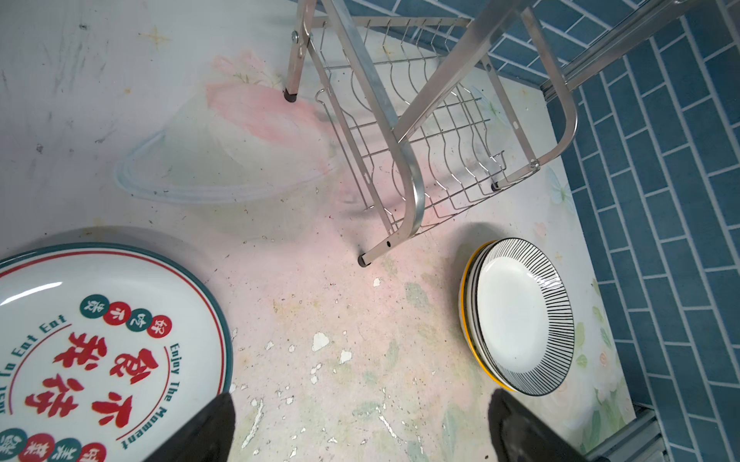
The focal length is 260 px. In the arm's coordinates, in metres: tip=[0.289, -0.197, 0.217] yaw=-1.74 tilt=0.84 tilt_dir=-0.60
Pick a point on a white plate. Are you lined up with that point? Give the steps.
White plate: pixel (116, 345)
Spot straight below the gripper: (278, 349)
Gap right in the picture ~ -0.132 m
Gap up in the picture ~ 0.008 m
Picture right, in the arm's axes = (cos(yaw), sin(yaw)) = (cos(-1.74), sin(-1.74)) = (-0.168, -0.986)
Picture up, in the arm's axes = (-sin(yaw), cos(yaw)) = (0.986, -0.168)
Move = gap right * picture right + gap up * picture up = -0.132 * (-0.168, -0.986) + 0.008 * (0.986, -0.168) = (0.030, 0.129) m
Target = tip + move = (0.289, -0.197) + (0.030, 0.129) = (0.319, -0.068) m
Distance to move = sqrt(0.030**2 + 0.129**2) = 0.132 m
Lined up (within 0.02 m)? 0.132 >= 0.02, so no
